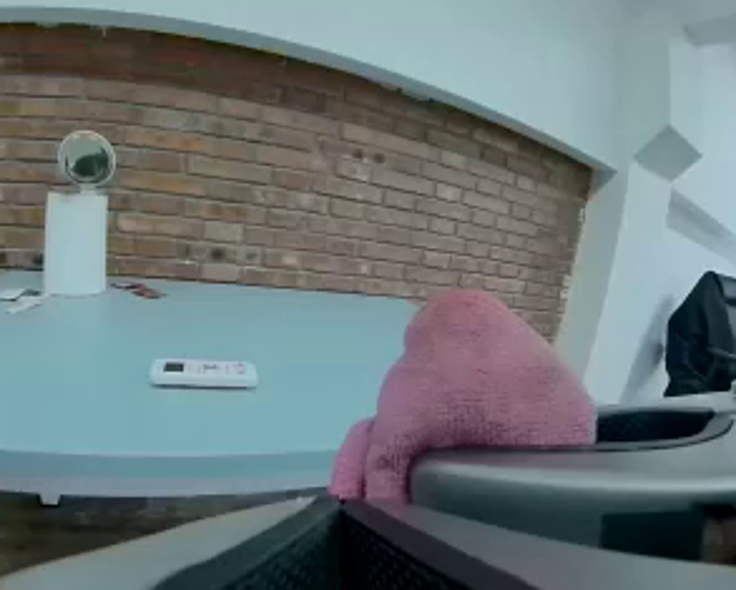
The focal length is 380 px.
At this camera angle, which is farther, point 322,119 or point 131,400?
point 322,119

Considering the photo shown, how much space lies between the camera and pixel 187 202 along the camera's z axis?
947mm

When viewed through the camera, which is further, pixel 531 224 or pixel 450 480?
pixel 531 224

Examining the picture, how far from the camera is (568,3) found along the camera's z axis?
121.9 cm

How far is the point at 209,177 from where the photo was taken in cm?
95.9

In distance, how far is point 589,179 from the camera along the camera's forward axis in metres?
1.592

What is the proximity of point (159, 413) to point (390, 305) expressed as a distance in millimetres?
850

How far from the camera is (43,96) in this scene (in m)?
0.725

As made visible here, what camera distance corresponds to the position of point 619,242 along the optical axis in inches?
57.82

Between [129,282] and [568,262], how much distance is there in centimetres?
171.2

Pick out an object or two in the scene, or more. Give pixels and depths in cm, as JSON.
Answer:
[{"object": "pink cloth", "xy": [468, 390], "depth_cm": 10.8}, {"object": "remote control", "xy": [207, 375], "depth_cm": 42.1}]

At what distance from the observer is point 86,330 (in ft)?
1.673

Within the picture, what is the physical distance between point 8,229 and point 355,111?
104.6 cm

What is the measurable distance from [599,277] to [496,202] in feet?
2.012

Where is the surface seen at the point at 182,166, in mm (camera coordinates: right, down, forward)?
(-495, -352, 923)

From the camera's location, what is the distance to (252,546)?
0.071m

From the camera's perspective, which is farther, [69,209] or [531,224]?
[531,224]

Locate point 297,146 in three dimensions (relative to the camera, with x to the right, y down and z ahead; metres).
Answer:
(-0.198, -0.432, 1.045)
